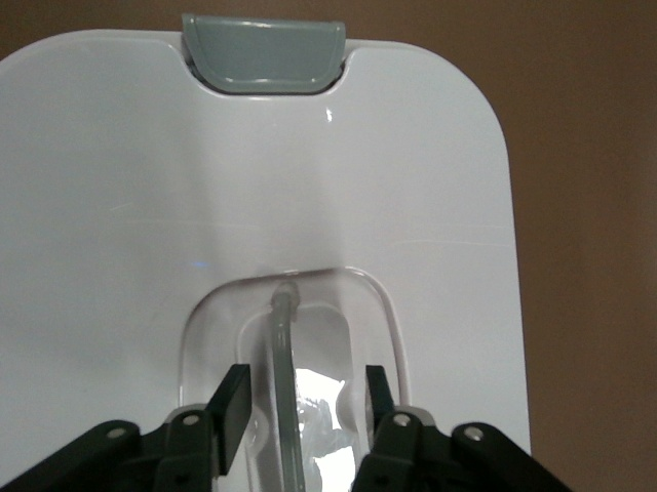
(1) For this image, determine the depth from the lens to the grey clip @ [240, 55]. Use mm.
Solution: approximately 153 millimetres
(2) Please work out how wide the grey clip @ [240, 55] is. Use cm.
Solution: approximately 2.8 centimetres
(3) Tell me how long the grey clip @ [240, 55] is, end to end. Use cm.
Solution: approximately 5.9 centimetres
